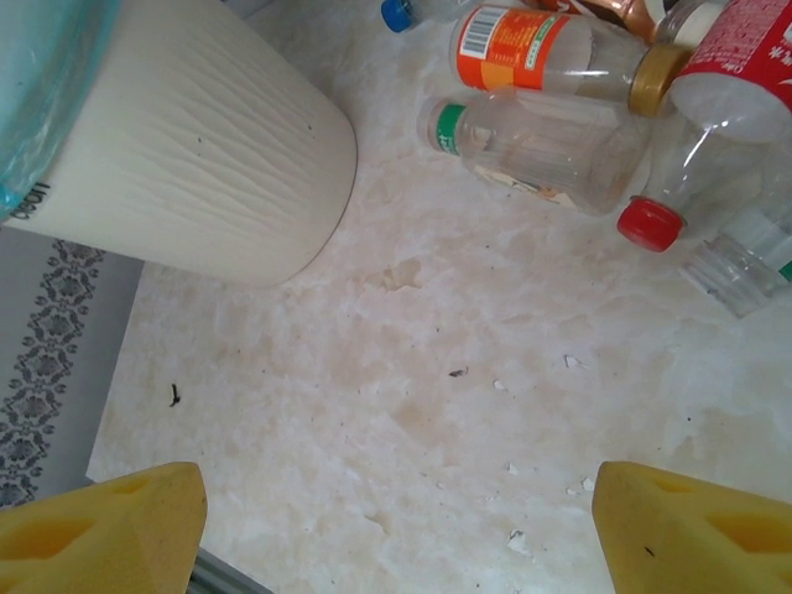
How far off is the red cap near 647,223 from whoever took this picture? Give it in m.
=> 0.254 m
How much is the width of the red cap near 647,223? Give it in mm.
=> 30 mm
